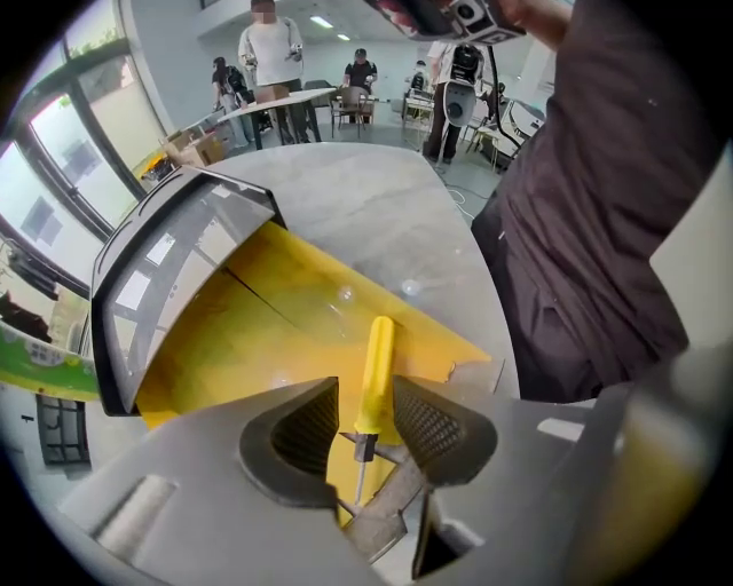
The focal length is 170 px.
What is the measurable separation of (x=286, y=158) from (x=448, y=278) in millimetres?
369

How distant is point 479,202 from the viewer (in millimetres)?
1377

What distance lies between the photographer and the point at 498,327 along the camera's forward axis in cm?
15.7

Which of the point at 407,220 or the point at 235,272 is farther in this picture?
the point at 407,220

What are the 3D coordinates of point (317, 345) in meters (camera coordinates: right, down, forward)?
(-0.042, 0.048, 0.145)

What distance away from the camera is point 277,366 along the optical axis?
136 millimetres

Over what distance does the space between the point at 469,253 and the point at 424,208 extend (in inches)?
3.46

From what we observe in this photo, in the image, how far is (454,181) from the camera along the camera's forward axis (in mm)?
1497

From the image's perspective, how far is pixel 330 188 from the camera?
0.764 feet

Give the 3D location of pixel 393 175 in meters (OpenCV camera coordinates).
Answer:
(0.046, -0.194, 0.255)

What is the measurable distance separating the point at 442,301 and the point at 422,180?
0.715 ft

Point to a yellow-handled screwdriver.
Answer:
[377,367]

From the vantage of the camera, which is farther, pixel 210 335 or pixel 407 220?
pixel 407 220

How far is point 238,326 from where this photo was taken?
145 millimetres

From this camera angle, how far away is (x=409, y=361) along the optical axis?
0.473 ft

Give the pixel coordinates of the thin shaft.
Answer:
(361, 480)

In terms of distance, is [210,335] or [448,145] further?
[448,145]

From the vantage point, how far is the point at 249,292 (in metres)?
0.157

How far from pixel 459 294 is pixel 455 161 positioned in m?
2.434
